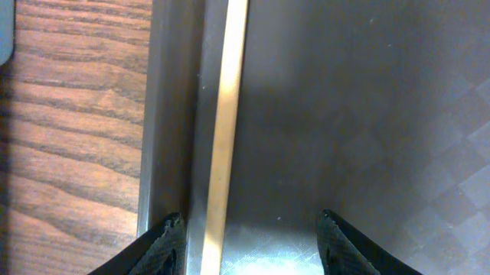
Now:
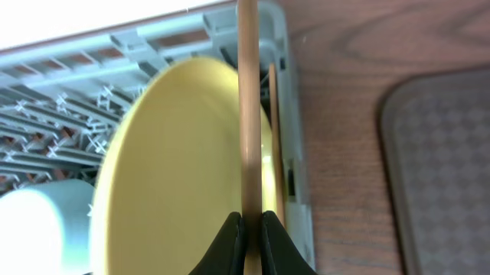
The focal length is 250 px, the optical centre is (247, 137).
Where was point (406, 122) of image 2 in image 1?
out of view
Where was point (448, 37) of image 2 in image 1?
out of view
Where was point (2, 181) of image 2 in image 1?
out of view
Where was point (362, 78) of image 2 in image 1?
out of view
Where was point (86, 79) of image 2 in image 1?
out of view
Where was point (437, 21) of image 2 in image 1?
out of view
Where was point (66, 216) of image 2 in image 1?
out of view
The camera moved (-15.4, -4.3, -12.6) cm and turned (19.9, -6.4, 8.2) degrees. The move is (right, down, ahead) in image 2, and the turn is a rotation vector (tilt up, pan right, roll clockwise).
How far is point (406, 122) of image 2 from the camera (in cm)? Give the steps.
Same point in image 1: out of view, so can't triangulate
Depth ≈ 24.6 cm
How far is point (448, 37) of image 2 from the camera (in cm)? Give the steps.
Same point in image 1: out of view, so can't triangulate
Depth ≈ 25.8 cm
